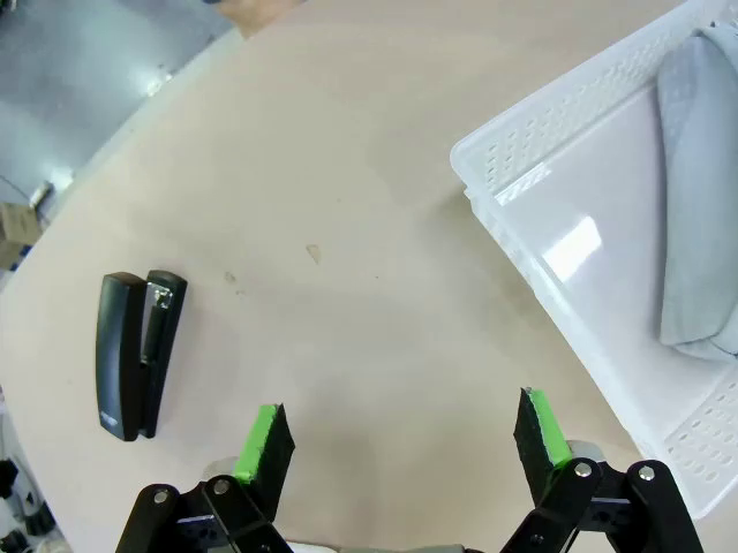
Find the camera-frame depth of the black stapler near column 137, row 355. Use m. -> 0.237 m
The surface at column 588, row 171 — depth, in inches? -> 9.1 in
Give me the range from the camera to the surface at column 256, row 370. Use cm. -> 25.5 cm
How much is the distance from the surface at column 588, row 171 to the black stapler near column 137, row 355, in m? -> 0.311 m
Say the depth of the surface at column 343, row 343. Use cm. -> 24.8 cm
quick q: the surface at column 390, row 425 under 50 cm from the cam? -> yes
